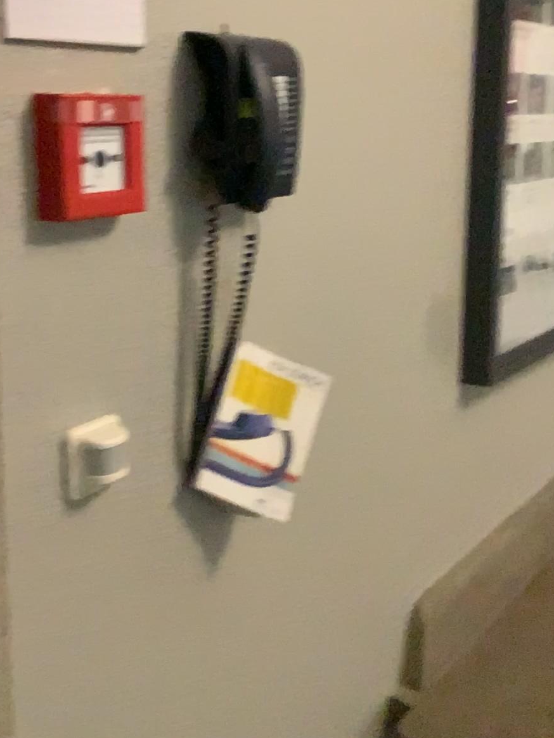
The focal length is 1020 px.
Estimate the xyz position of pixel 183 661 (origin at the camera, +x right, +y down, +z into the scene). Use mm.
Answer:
(-124, 385, 1381)

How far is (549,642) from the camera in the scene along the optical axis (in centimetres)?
215

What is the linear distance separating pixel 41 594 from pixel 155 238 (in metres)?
0.43

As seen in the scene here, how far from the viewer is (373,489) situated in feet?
5.85

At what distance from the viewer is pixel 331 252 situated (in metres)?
1.55

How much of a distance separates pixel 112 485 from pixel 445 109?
1.00 meters

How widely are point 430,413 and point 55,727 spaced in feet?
3.25

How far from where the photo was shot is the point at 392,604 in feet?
6.30

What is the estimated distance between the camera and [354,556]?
176cm

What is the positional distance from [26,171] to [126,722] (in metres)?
0.70

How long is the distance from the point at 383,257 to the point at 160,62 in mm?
646

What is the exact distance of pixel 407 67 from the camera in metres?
1.68

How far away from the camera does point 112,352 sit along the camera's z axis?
118cm

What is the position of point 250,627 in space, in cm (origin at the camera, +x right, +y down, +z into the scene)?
(-4, 37, 151)

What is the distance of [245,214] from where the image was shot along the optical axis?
4.29 ft

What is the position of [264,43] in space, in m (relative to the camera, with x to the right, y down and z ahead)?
(-0.01, -0.40, 1.22)

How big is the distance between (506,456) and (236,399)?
3.71 feet

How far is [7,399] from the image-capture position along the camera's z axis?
1054 millimetres
